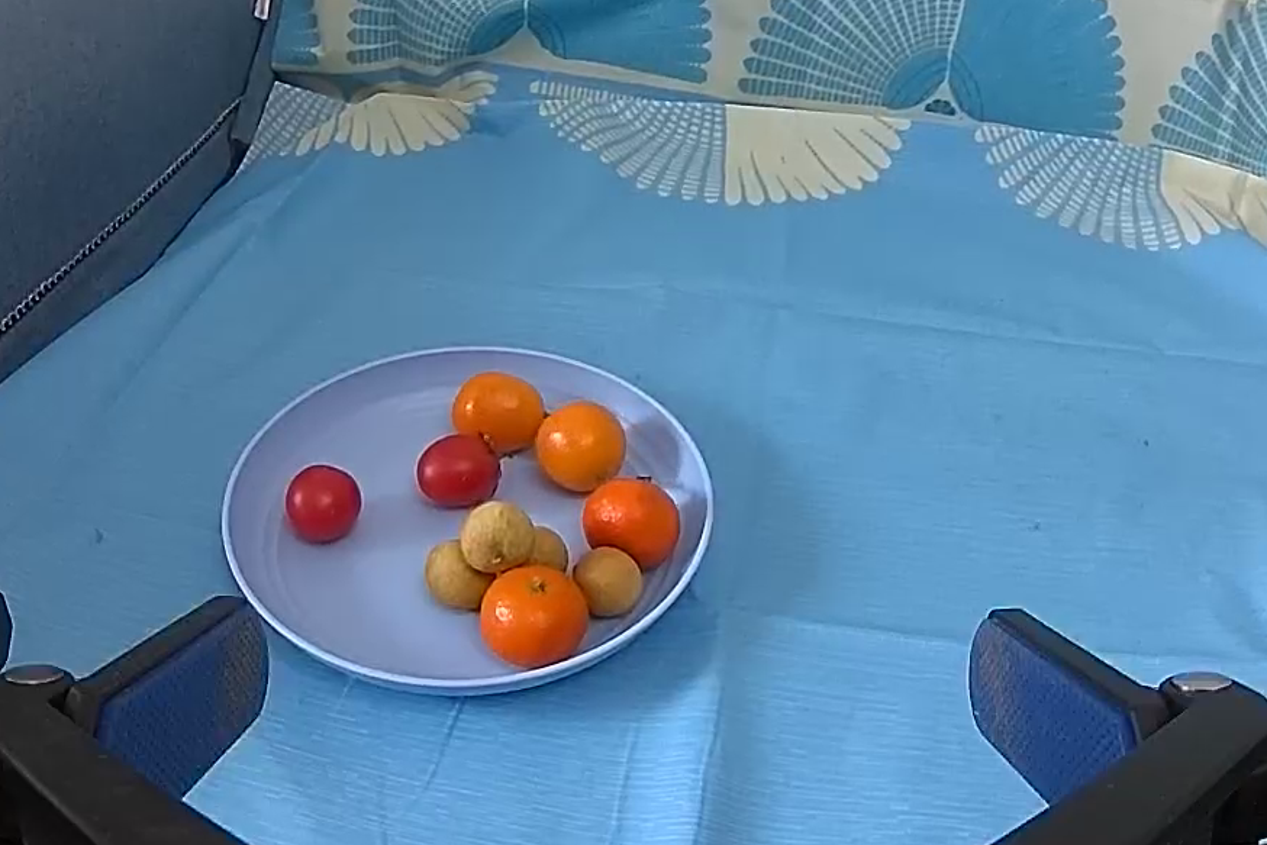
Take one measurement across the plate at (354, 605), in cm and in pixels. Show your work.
Physical span ≈ 19.2 cm
Edges: (222, 521), (711, 521)
Span in pixels = 711 - 222 = 489 px
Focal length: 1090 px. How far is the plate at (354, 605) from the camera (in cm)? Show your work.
Depth = focal length · physical span / span in pixels = 1090 · 19.2 / 489 = 42.8 cm
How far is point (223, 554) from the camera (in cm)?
42.1
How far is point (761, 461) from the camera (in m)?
0.476
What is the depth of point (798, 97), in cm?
73.0
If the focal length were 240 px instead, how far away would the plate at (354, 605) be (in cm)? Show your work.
Depth = focal length · physical span / span in pixels = 240 · 19.2 / 489 = 9.4 cm
